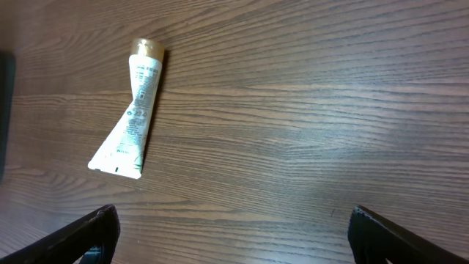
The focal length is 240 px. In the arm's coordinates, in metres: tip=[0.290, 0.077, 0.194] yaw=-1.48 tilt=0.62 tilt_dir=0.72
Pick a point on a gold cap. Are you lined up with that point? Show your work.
Gold cap: at (147, 48)
Going straight down, the gripper lands at: (300, 170)
Offset right in the picture ≈ -0.204 m
Offset up in the picture ≈ 0.167 m
Picture right, in the arm's axes = (cos(yaw), sin(yaw)) = (cos(-1.48), sin(-1.48)) = (0.091, -0.996)
Picture up, in the arm's axes = (-sin(yaw), cos(yaw)) = (0.996, 0.091)
Move = offset right × picture right + offset up × picture up = -0.204 × (0.091, -0.996) + 0.167 × (0.996, 0.091) = (0.148, 0.218) m
Goal = tip + move = (0.290, 0.077) + (0.148, 0.218) = (0.438, 0.295) m
Length of the move = √(0.148² + 0.218²) = 0.263 m
Lined up (within 0.02 m)? 0.263 ≥ 0.02, so no
